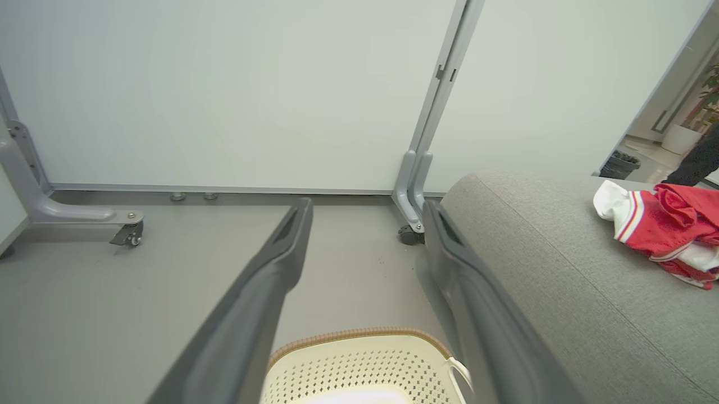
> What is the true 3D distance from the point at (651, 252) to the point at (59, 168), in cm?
Around 114.9 cm
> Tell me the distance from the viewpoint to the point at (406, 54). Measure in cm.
Around 71.5 cm
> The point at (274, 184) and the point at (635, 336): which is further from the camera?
The point at (274, 184)
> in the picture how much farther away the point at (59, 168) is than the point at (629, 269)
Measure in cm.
Around 24.3 cm
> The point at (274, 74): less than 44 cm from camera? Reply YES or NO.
NO
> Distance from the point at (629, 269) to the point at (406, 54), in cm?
Around 63.6 cm
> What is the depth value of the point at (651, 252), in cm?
Around 36.3 cm
